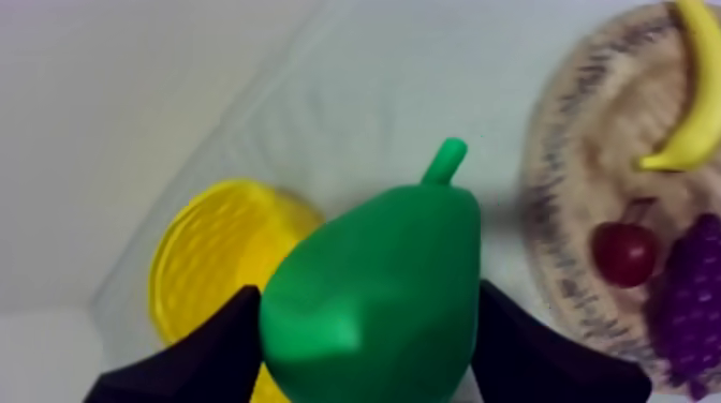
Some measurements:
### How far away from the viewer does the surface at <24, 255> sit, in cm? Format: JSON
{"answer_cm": 43.1}

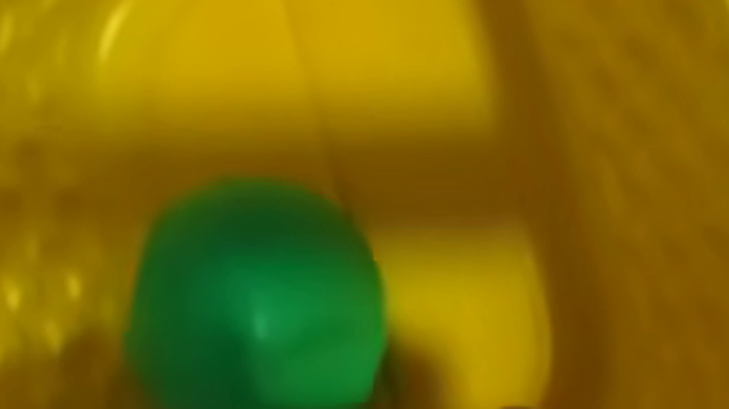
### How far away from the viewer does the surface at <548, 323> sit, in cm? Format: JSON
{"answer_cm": 24.3}

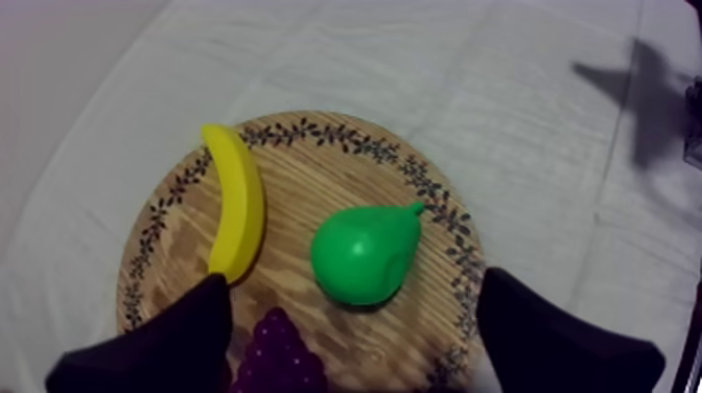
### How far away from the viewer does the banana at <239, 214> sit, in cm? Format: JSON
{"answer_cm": 31.2}

